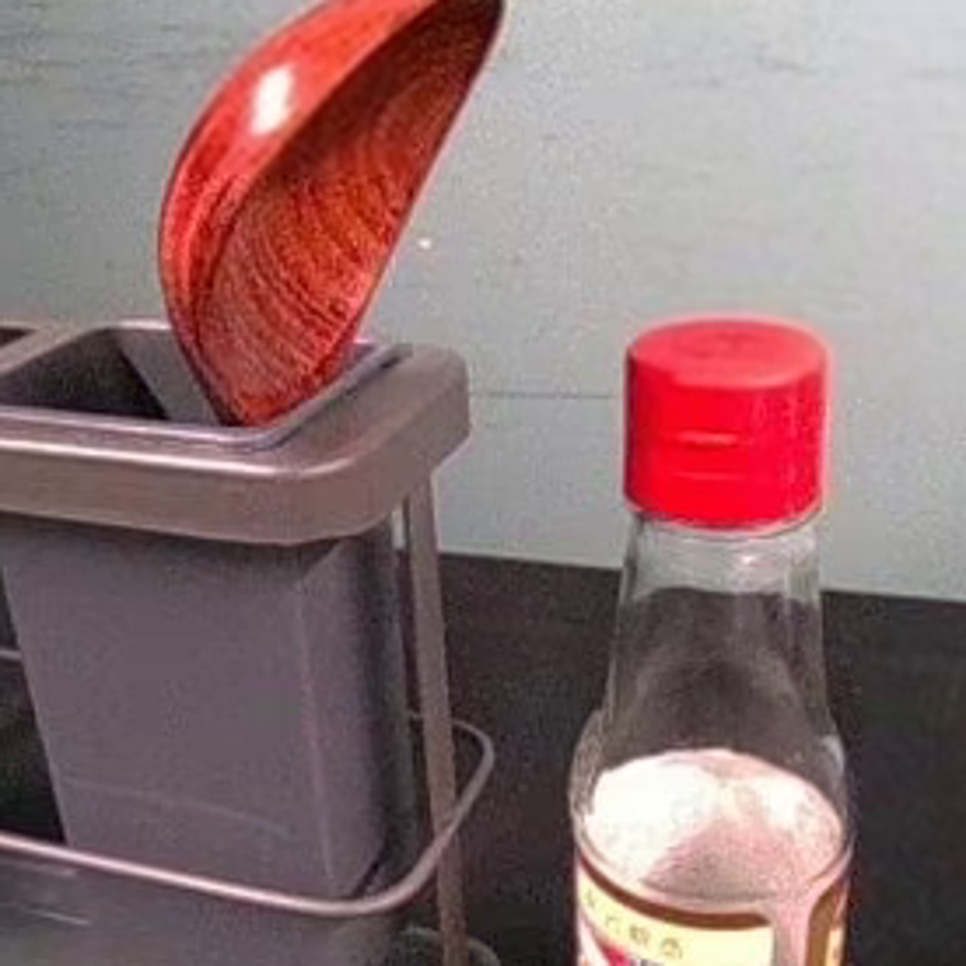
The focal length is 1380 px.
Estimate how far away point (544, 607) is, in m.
0.49
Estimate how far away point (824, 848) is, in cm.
21.8
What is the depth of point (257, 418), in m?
0.20
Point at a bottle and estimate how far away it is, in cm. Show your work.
Location: (712, 778)
Edge pixels: (572, 780), (845, 780)
Size in the image = 845 - 572 = 273 px
Actual size ≈ 4.3 cm
Depth = focal length * actual size / size in the image = 1380 * 4.3 / 273 = 21.7 cm
